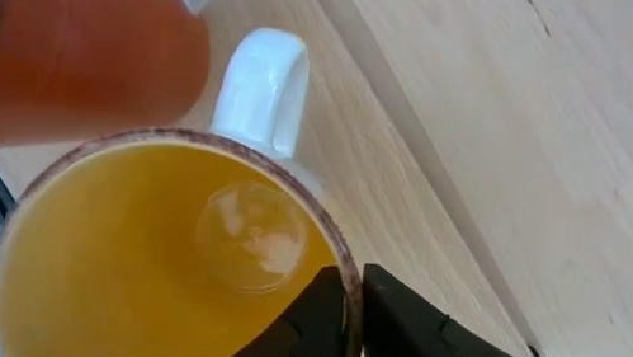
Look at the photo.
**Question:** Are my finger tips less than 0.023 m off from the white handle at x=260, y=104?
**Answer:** no

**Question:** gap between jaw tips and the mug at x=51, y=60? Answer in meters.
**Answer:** 0.095

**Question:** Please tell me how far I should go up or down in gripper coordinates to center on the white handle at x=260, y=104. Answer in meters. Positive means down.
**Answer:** -0.045

